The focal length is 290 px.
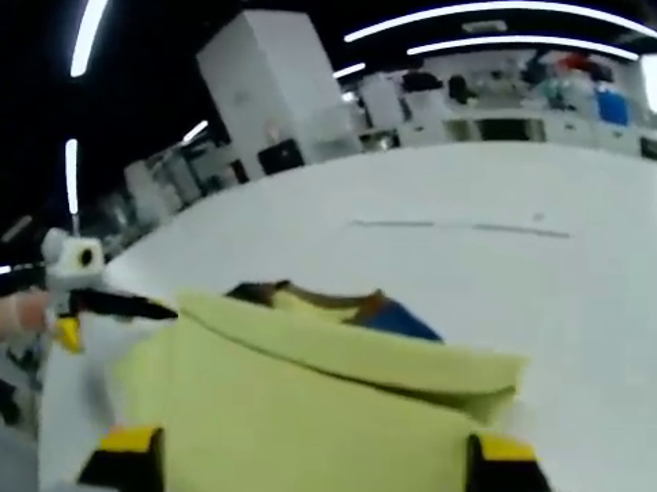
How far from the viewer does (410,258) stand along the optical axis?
0.936 feet

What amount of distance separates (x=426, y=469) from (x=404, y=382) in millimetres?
55

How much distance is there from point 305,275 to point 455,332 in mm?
187

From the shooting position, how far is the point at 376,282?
0.873ft

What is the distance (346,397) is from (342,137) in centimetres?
274.7

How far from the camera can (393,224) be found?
375mm

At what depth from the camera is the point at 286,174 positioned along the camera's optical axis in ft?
4.061

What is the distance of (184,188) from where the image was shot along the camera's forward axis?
535.3 cm

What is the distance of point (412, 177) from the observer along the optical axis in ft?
1.841

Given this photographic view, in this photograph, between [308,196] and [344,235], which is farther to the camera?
[308,196]

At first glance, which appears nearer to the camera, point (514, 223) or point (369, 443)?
point (369, 443)

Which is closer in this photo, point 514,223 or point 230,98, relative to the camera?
point 514,223

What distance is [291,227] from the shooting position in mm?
499

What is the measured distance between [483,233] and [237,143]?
3.322m

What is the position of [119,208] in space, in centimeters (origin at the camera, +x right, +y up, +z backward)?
(-399.9, 94.0, -444.3)

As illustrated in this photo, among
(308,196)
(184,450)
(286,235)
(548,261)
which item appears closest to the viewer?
(184,450)

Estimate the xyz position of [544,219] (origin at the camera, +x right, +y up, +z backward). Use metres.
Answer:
(0.259, 0.046, -0.272)

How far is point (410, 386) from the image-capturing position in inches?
5.59

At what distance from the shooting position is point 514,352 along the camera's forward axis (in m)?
0.145

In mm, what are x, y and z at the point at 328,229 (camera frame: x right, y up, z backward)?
(0, 26, -434)

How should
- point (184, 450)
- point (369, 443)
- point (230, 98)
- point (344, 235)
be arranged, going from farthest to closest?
point (230, 98) → point (344, 235) → point (184, 450) → point (369, 443)

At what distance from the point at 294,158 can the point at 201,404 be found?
8.898ft

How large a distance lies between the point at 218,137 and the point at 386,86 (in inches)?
84.85
